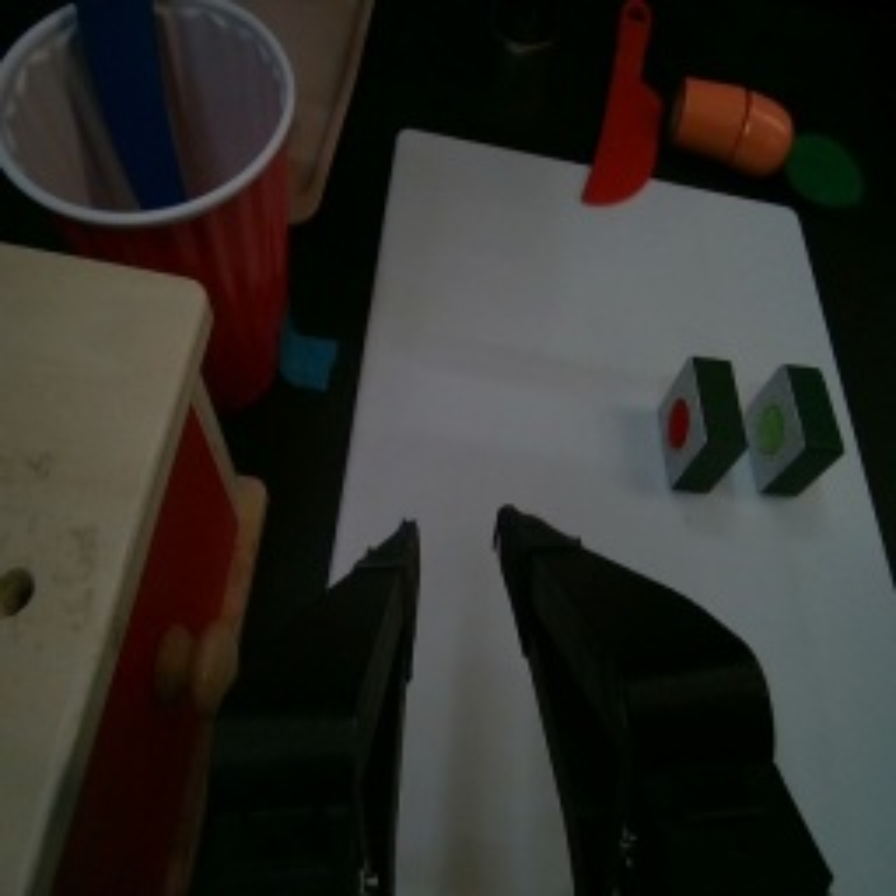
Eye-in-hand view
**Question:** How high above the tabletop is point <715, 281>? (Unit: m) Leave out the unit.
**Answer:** 0.000

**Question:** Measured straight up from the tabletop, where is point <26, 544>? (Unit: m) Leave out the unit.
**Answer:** 0.098

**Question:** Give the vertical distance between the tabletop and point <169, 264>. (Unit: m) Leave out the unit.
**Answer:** 0.083

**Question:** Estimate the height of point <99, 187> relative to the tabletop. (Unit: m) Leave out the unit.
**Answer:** 0.062

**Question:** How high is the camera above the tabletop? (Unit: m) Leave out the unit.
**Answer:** 0.221

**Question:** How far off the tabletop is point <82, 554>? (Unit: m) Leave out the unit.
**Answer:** 0.098

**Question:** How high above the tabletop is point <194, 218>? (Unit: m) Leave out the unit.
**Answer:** 0.095

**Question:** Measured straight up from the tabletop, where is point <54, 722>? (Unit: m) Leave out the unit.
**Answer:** 0.097

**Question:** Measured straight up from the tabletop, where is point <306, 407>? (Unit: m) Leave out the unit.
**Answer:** 0.000

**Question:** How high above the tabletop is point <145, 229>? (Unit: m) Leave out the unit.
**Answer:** 0.096

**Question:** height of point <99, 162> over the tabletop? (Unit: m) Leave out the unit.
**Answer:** 0.067

